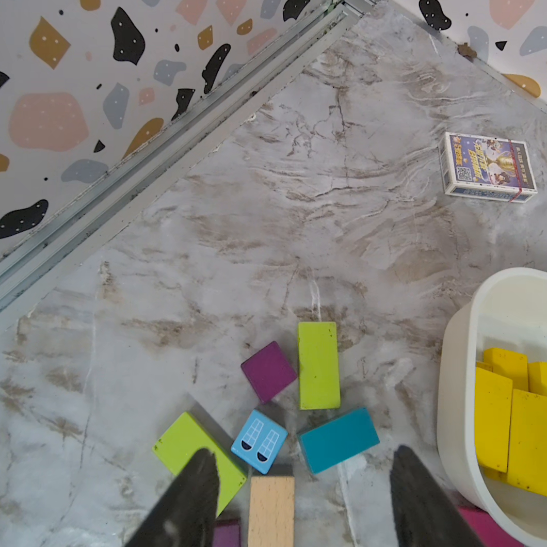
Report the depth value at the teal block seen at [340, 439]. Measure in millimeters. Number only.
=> 230
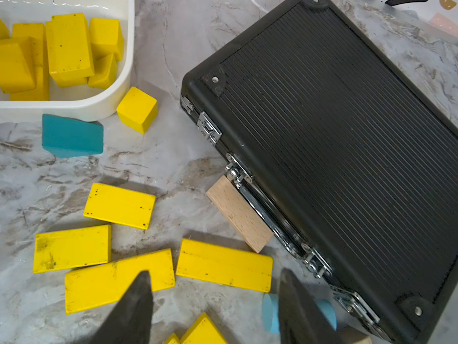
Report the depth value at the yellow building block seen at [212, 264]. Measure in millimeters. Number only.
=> 249
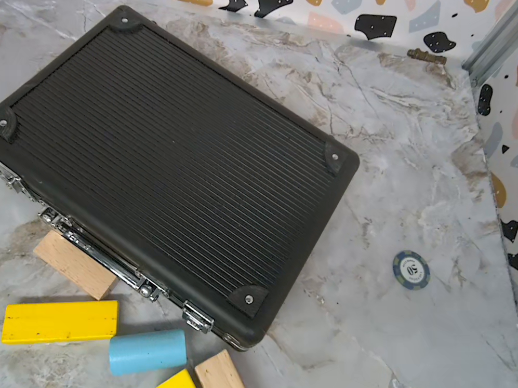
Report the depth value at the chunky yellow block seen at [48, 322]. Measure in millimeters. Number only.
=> 292
